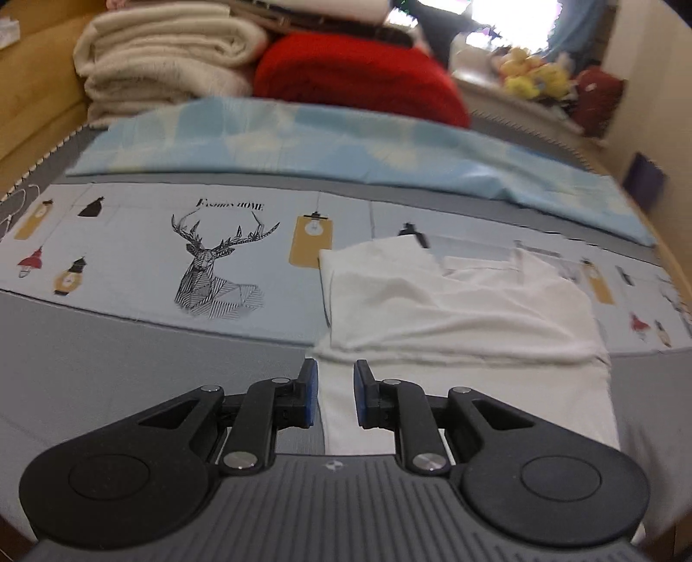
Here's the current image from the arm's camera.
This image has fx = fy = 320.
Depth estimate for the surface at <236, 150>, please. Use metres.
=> 0.610 metres
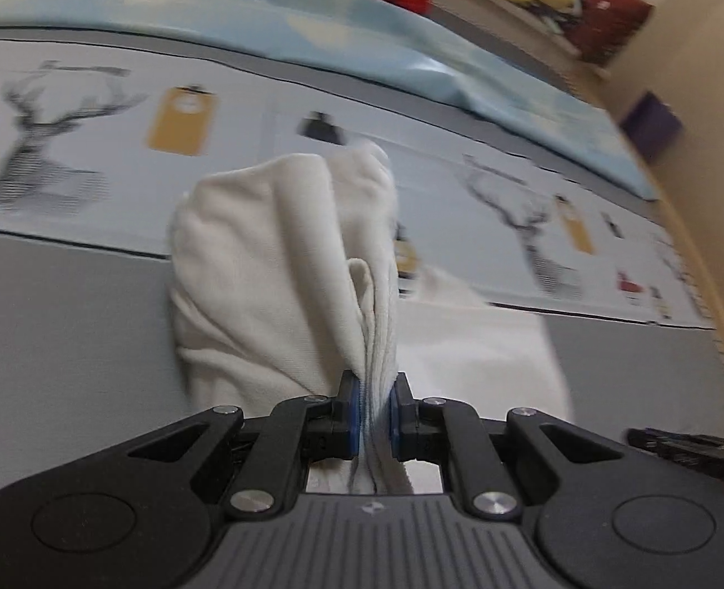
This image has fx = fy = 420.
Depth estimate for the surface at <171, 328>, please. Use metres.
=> 0.283 metres
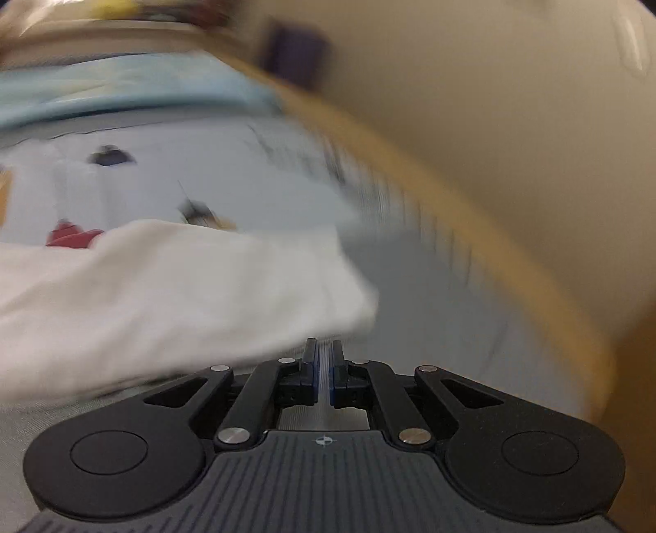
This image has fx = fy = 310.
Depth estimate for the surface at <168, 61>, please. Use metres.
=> 0.552 metres
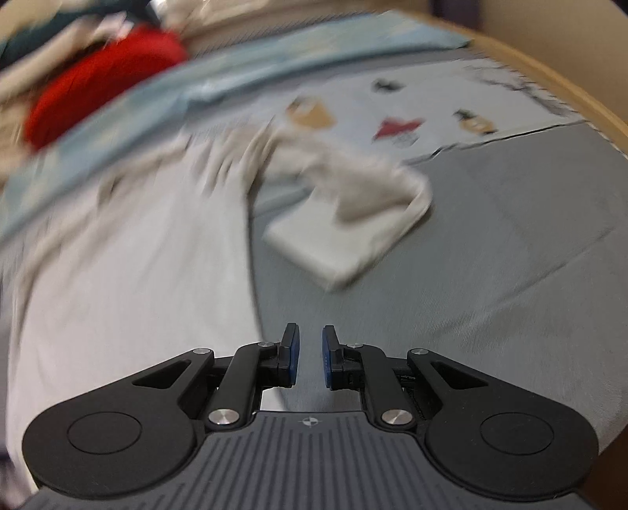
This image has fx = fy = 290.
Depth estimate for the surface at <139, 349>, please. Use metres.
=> 0.257 metres
